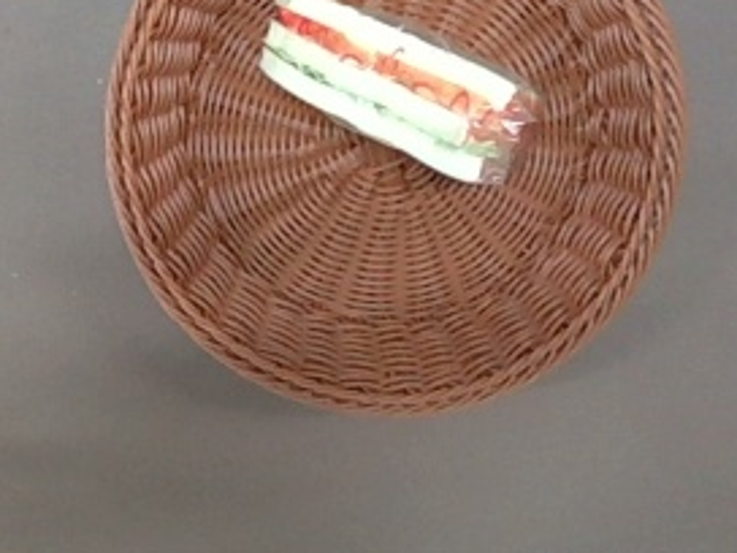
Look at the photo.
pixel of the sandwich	[394, 85]
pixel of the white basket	not in the image
